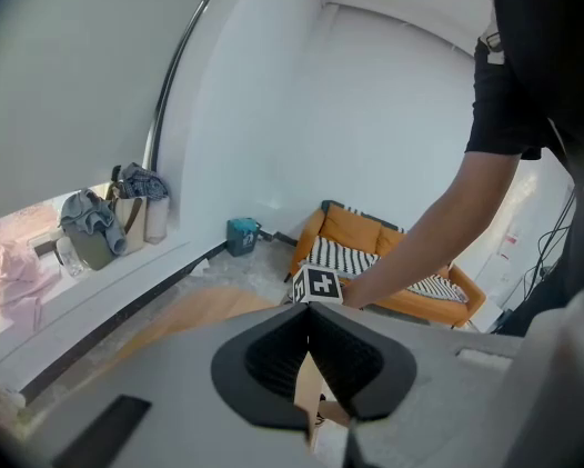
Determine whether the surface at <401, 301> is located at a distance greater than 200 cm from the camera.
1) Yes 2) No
2) No
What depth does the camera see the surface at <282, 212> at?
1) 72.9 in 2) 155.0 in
1) 72.9 in
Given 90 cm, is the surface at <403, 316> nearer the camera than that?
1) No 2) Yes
1) No
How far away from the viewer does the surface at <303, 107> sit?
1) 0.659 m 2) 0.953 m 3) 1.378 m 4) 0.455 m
3) 1.378 m
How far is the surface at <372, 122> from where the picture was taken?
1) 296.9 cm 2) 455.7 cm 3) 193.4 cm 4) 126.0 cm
4) 126.0 cm
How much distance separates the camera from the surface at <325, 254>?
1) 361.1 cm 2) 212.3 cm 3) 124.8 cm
3) 124.8 cm
